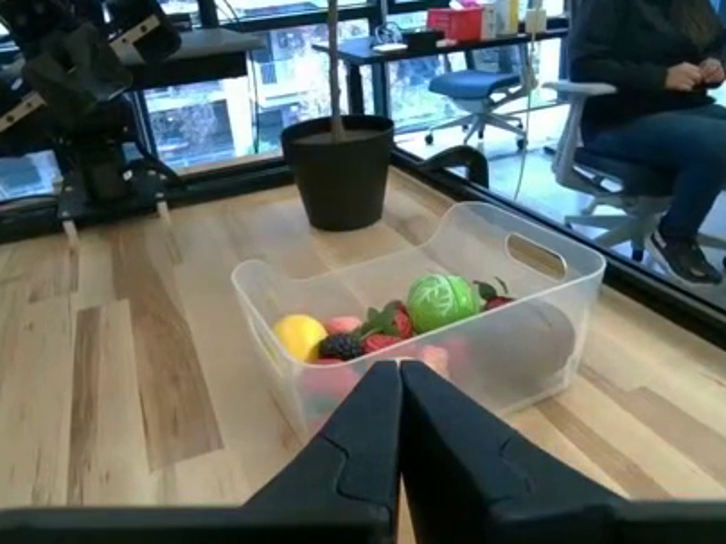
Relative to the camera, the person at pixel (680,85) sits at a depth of 178 cm.
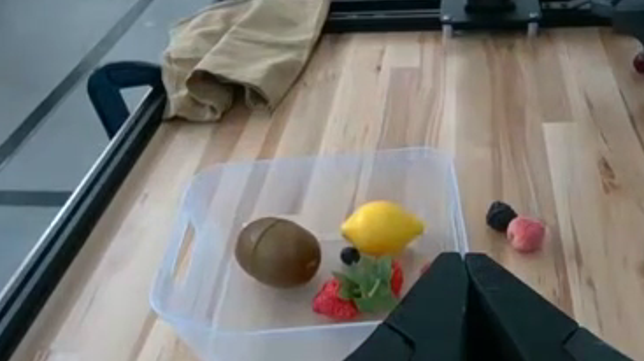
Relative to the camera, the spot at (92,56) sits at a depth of 272 cm.
